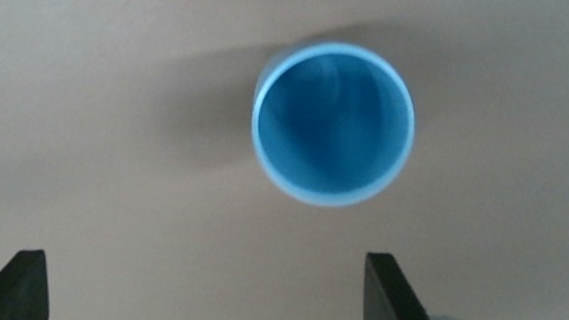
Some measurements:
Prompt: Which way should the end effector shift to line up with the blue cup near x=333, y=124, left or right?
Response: right

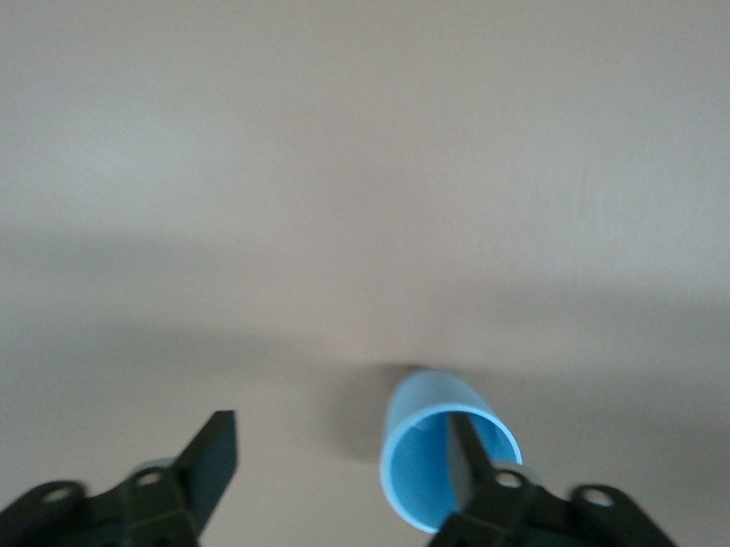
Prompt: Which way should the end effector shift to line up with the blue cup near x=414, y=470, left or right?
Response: right

